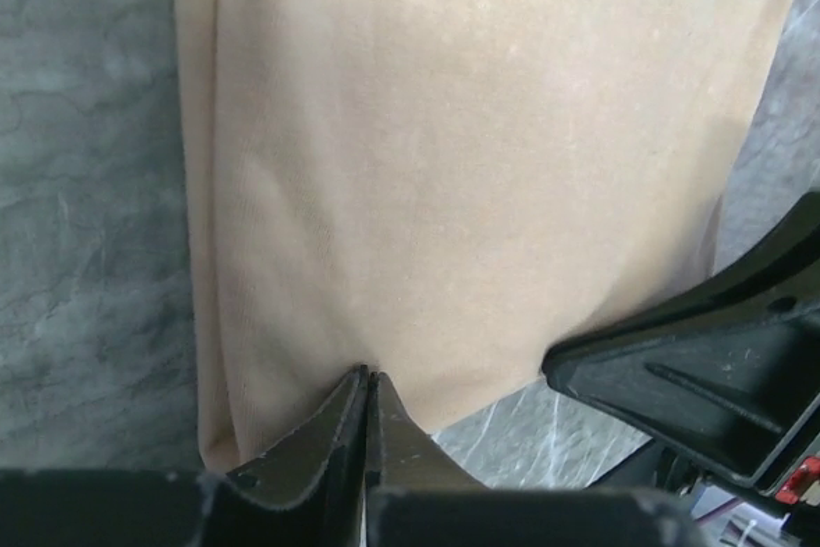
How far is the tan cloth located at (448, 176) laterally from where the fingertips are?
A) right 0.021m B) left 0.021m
A
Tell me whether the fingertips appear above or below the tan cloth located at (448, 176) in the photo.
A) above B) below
B
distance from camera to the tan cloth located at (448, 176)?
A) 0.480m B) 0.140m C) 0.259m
B
